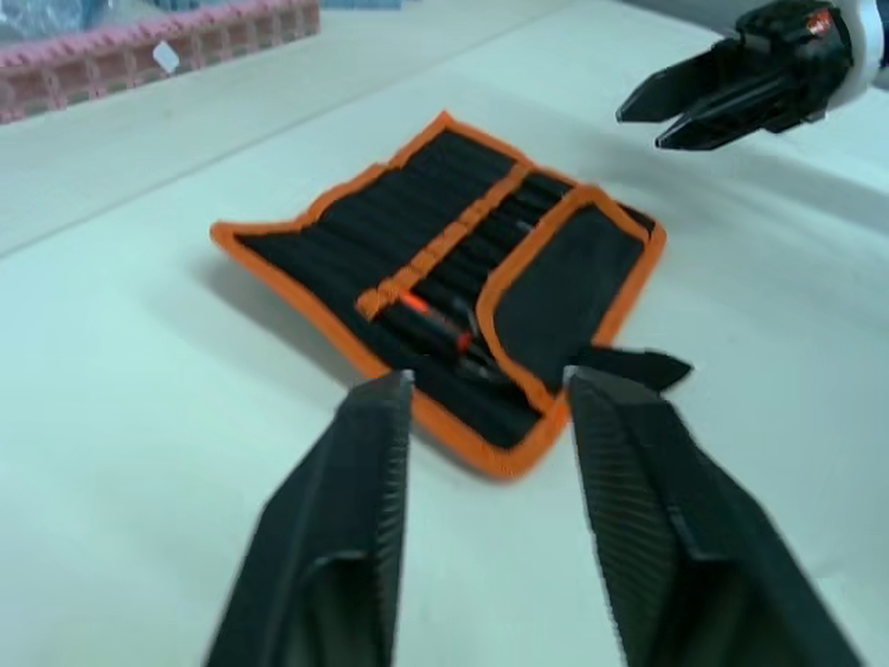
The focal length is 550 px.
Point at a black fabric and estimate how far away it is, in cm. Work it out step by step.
Location: (547, 316)
Opposite edges: (527, 267), (602, 318)
Size in pixels = √((602 − 527)² + (318 − 267)²) = 91 px
True size ≈ 4.5 cm
Distance = focal length × true size / size in pixels = 550 × 4.5 / 91 = 27.2 cm
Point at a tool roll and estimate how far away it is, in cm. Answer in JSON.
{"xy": [461, 264], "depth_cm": 27.4}
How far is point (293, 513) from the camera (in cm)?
6.3
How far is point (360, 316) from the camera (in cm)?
23.4
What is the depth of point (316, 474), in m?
0.068
